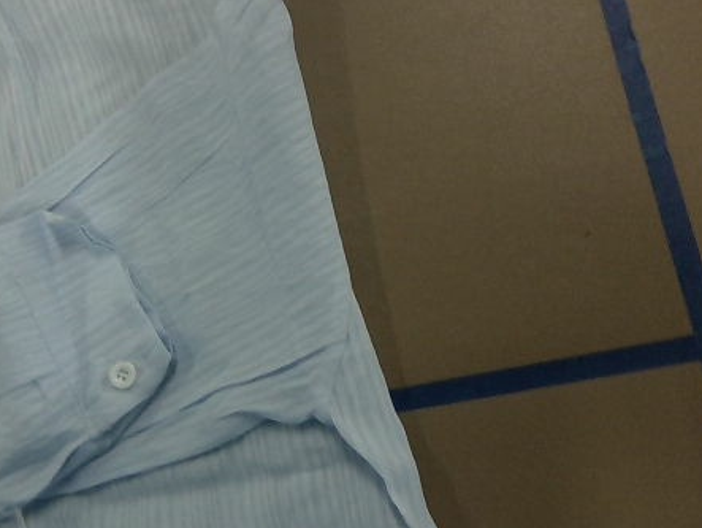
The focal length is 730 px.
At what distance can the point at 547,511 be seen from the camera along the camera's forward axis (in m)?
0.30

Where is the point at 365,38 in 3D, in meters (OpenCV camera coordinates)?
(0.007, -0.105, 0.338)

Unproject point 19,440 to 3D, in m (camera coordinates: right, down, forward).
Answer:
(-0.156, 0.083, 0.338)

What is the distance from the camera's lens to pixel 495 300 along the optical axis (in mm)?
312

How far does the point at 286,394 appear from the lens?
0.32 m

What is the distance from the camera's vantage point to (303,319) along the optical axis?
322mm

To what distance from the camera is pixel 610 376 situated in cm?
30.0

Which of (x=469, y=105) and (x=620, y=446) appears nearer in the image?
(x=620, y=446)

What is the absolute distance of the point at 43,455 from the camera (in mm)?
335

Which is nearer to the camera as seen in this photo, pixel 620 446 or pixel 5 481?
pixel 620 446

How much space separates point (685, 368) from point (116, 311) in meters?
0.24

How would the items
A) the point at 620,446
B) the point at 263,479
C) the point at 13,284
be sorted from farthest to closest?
the point at 13,284, the point at 263,479, the point at 620,446

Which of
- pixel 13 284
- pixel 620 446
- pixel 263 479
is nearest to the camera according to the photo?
pixel 620 446

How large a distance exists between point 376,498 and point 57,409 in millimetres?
153

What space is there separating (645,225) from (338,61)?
15.1 cm

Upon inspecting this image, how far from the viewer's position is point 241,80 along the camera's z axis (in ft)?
1.09

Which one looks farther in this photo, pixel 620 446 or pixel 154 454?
pixel 154 454

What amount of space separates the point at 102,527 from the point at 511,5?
0.972 feet

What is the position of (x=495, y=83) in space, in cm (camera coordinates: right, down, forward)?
(6.3, -7.9, 32.4)

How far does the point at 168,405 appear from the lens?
330 mm

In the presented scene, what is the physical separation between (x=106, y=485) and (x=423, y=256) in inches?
6.97

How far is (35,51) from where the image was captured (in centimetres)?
36.9

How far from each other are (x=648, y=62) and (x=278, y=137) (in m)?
0.16
